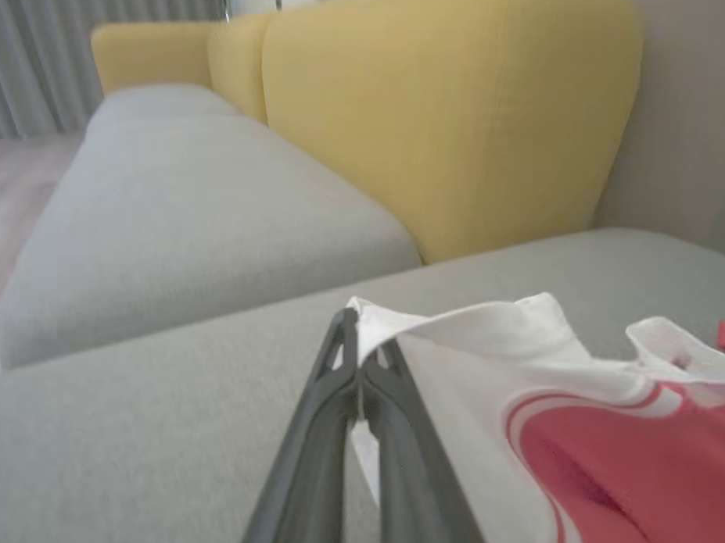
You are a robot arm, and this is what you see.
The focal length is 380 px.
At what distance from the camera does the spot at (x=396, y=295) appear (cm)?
About 37.9 centimeters from the camera.
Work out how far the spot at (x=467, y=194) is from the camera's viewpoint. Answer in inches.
Around 22.0 inches.
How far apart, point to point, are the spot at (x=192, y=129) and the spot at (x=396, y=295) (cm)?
Roughly 93.9 centimeters.
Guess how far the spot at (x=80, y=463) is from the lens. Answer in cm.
The depth is 21.1 centimeters.
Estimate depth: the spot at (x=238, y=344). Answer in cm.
I'd estimate 31.0 centimeters.
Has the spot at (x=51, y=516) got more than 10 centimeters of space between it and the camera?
yep
